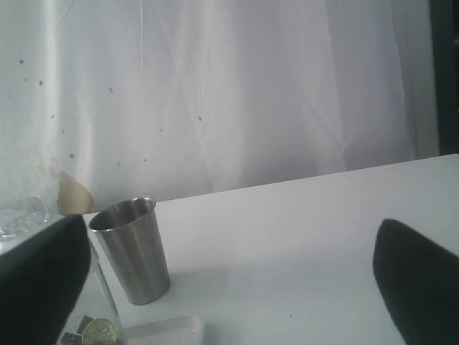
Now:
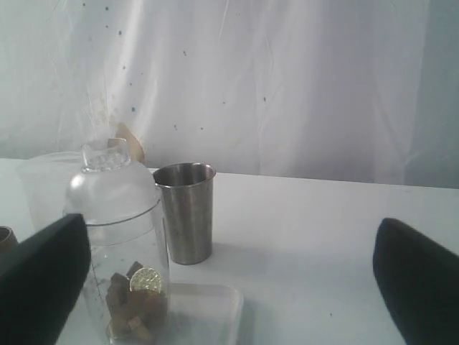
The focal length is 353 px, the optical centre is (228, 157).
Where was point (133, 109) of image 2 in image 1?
[71, 156]
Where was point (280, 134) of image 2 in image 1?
[223, 148]
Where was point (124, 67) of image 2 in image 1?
[52, 116]
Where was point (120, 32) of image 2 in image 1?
[40, 83]
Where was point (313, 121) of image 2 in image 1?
[250, 130]
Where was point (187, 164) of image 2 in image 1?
[126, 201]
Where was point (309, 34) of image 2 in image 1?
[226, 49]
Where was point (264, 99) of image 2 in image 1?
[199, 119]
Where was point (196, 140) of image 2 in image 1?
[142, 172]
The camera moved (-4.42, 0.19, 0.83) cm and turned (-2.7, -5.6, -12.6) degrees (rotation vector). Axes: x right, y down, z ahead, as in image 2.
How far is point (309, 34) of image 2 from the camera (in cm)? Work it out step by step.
Match in image 1: (226, 49)
Lens distortion: small
Without the rotation = (226, 49) rotated by (2.7, 5.6, 12.6) degrees = (287, 36)
Shift in x = 287 - 309 = -22 px
Pixels from centre = 287 - 228 = 59 px
Depth = (focal length × move right - pixels from centre × move ahead) / shift = (353 × (-4.42) - 59 × 0.83) / (-22) = (-1560.26 - 48.97) / (-22) = -1609.23 / (-22) = 73.1 cm
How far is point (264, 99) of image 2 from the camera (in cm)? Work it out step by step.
Match in image 1: (199, 119)
Lens distortion: small
Without the rotation = (199, 119) rotated by (2.7, 5.6, 12.6) degrees = (244, 101)
Shift in x = 244 - 264 = -20 px
Pixels from centre = 244 - 228 = 16 px
Depth = (focal length × move right - pixels from centre × move ahead) / shift = (353 × (-4.42) - 16 × 0.83) / (-20) = (-1560.26 - 13.28) / (-20) = -1573.54 / (-20) = 78.7 cm
